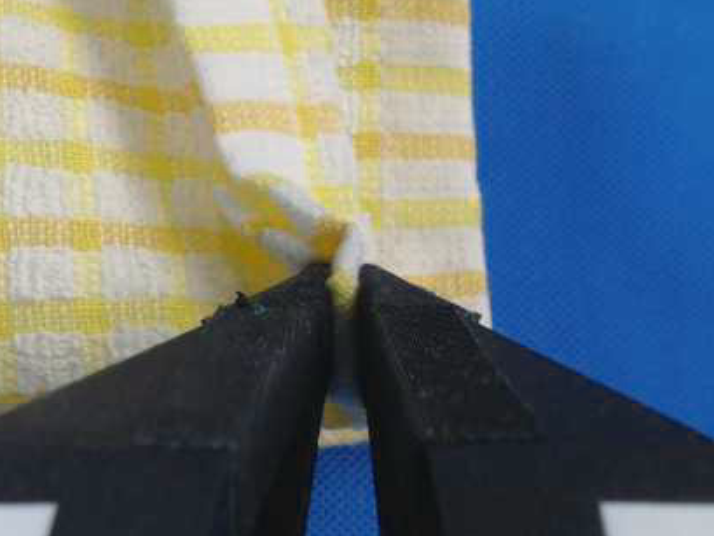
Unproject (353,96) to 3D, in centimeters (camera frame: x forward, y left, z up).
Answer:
(19.5, 0.1, 3.0)

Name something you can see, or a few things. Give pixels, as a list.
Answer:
- pinched fabric (316,219)

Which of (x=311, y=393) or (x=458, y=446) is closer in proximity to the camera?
(x=458, y=446)

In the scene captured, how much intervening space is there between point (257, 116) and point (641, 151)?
87 millimetres

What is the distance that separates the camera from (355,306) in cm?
15.2

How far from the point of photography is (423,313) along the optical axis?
135 millimetres

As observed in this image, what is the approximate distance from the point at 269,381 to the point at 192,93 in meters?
0.088

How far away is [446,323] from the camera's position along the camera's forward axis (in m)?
0.131

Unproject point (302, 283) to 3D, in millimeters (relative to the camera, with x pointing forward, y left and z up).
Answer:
(149, 7, -2)

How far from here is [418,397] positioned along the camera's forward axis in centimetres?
10.6

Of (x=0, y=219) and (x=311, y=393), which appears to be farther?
(x=0, y=219)

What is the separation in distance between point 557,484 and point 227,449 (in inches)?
1.05

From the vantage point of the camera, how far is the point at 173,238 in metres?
0.181

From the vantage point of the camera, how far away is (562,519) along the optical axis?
89 mm

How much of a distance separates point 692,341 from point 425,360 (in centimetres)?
11.6

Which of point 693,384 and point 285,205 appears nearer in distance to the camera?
point 285,205

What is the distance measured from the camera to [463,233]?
0.194 metres

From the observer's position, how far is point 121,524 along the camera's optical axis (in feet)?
0.254
